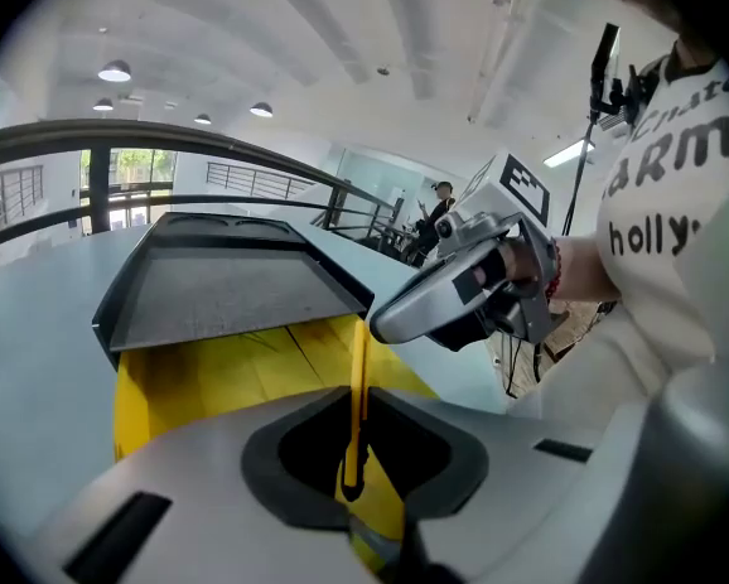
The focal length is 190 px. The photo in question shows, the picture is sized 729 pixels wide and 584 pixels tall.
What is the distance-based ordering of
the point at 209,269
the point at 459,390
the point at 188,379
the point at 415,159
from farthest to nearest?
the point at 415,159 → the point at 459,390 → the point at 209,269 → the point at 188,379

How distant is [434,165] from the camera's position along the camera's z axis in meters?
3.71

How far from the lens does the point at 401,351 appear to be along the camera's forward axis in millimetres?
243

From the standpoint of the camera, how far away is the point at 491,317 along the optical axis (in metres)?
0.16

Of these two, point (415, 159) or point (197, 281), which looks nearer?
point (197, 281)

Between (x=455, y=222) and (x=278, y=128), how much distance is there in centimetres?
589.7

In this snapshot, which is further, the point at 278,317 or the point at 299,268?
the point at 299,268

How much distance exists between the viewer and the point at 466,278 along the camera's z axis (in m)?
0.12

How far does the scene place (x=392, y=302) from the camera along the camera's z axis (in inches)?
5.31

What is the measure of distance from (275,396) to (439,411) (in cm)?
12.0

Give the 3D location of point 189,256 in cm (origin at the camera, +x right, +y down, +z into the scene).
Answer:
(-17.5, -3.7, 14.9)

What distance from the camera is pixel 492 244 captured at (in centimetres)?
12.4

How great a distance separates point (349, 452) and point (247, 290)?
5.49 inches

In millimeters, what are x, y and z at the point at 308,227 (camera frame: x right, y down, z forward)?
(-215, -249, 698)

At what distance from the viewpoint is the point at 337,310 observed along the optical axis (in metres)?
0.16

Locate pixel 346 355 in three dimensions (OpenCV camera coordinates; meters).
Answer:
(-0.019, 0.066, 0.193)

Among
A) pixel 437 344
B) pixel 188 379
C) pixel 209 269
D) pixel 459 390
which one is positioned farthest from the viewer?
pixel 437 344

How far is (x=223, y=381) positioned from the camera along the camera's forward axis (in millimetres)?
119

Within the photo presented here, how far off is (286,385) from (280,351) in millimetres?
37

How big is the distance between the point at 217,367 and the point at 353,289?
0.14 metres

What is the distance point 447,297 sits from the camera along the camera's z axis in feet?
0.39

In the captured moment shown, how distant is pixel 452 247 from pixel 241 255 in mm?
221

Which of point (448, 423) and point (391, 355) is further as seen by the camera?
point (391, 355)
